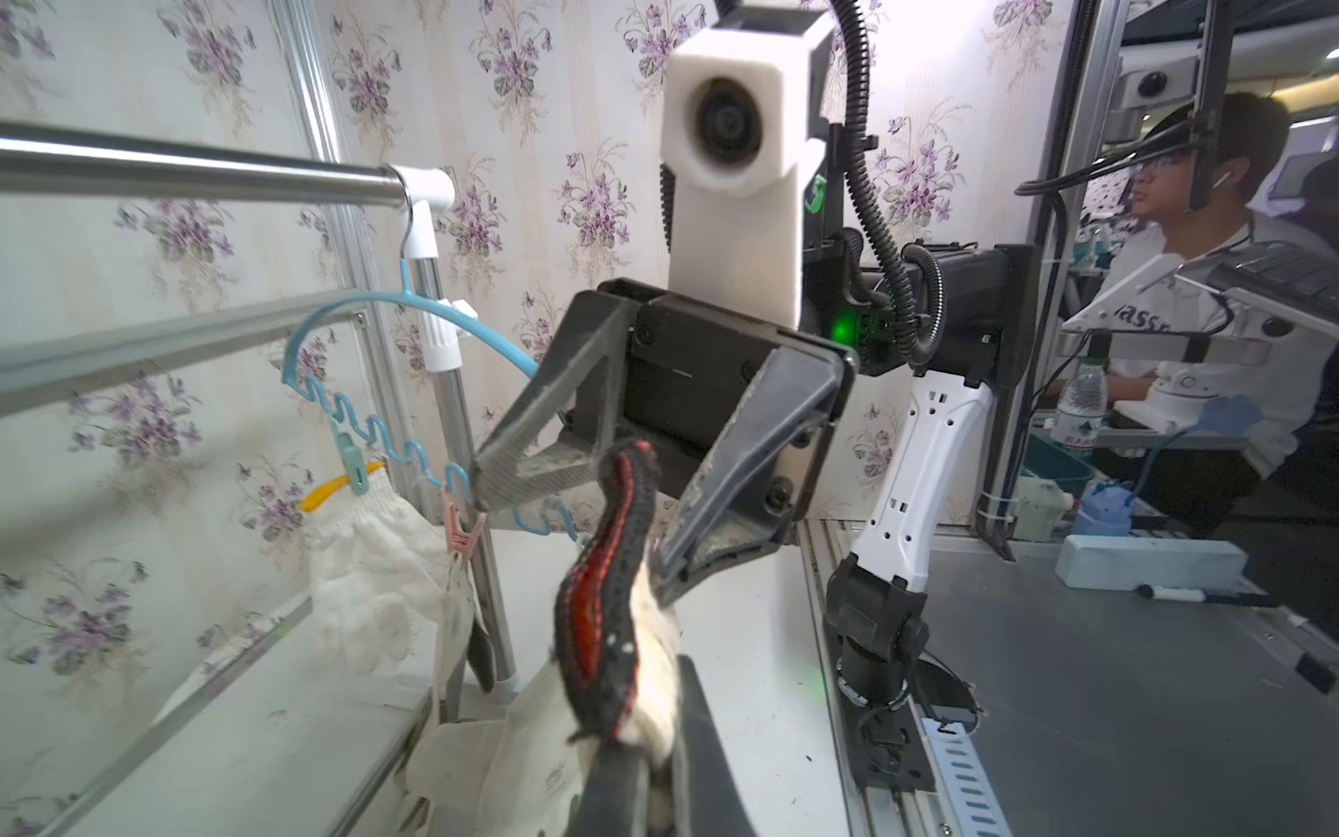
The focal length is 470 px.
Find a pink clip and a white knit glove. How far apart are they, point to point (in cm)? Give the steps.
Pink clip: at (462, 538), depth ≈ 39.5 cm
White knit glove: at (379, 550), depth ≈ 48.1 cm
Offset in the image plane ≈ 12.7 cm
Depth offset = 48.1 − 39.5 = 8.6 cm
Total distance = √(offset in the image plane² + depth offset²) = √(12.7² + 8.6²) = 15.3 cm
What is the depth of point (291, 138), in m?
0.692
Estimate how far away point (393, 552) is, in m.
0.490
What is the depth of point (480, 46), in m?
0.669
